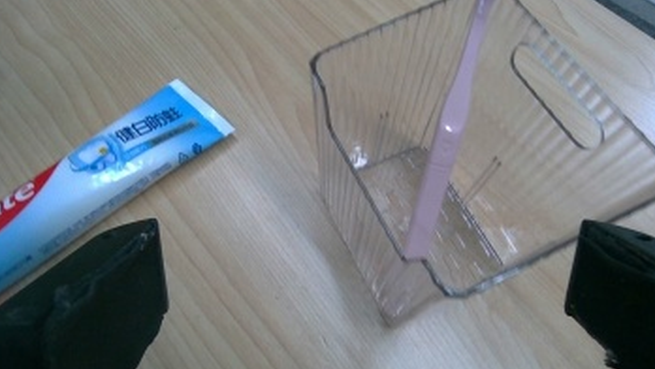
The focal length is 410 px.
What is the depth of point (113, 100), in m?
0.283
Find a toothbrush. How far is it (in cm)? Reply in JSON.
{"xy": [452, 121], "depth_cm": 18.4}
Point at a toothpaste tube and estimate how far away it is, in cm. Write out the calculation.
Pixel: (19, 232)
Edge pixels: (42, 171), (83, 230)
Span in pixels = sqrt((83 - 42)^2 + (230 - 171)^2) = 72 px
Real span ≈ 3.9 cm
Depth = focal length * real span / span in pixels = 410 * 3.9 / 72 = 22.2 cm
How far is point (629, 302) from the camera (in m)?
0.070
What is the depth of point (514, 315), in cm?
22.9
